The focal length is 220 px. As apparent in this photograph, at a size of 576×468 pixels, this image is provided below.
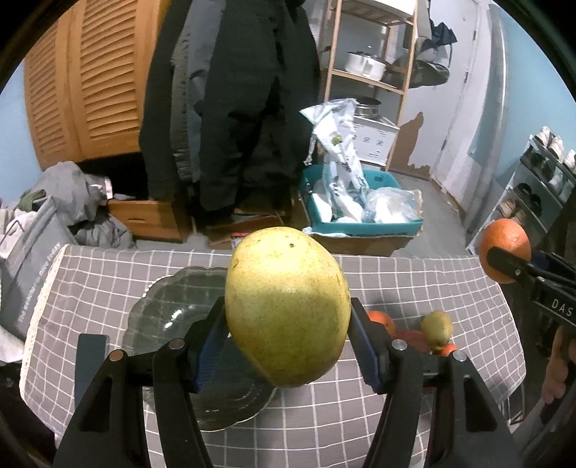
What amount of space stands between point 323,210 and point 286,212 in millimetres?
251

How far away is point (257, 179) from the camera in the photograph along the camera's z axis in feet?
2.095

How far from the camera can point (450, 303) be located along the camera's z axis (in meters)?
0.387

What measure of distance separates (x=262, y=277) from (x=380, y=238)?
1.916 ft

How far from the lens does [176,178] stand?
0.545 metres

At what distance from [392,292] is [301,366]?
0.377m

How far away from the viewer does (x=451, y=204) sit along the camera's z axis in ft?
4.736

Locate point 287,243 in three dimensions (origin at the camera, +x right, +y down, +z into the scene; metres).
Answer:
(0.000, 0.000, 0.094)

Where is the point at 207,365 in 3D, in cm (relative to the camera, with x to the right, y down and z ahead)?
(-3.0, 4.6, 7.1)

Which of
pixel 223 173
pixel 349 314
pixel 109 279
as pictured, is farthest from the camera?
pixel 223 173

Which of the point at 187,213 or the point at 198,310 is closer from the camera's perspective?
the point at 198,310

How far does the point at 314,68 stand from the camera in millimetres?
550

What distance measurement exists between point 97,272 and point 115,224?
20.09 inches

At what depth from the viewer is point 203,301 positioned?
335mm

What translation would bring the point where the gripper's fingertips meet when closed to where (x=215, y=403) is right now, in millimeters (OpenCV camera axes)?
(-99, 190, 108)

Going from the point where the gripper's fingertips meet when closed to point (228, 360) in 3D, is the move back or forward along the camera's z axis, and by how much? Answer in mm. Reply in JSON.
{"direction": "forward", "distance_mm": 153}

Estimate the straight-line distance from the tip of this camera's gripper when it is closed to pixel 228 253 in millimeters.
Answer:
288

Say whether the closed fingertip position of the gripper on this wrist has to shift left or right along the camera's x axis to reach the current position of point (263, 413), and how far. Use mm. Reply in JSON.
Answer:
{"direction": "left", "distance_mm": 30}

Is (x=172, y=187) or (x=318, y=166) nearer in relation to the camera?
(x=172, y=187)

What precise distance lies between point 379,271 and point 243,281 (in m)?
0.382

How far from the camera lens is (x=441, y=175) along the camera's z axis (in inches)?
60.49

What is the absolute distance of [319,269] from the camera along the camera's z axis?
0.294 ft

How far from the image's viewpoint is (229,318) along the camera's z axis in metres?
0.087

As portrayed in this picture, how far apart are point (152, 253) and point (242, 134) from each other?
1.093 ft

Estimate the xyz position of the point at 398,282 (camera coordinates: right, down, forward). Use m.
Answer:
(0.228, 0.081, 0.404)

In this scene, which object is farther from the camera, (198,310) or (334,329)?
(198,310)

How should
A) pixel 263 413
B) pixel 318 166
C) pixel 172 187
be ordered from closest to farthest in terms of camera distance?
pixel 263 413 < pixel 172 187 < pixel 318 166
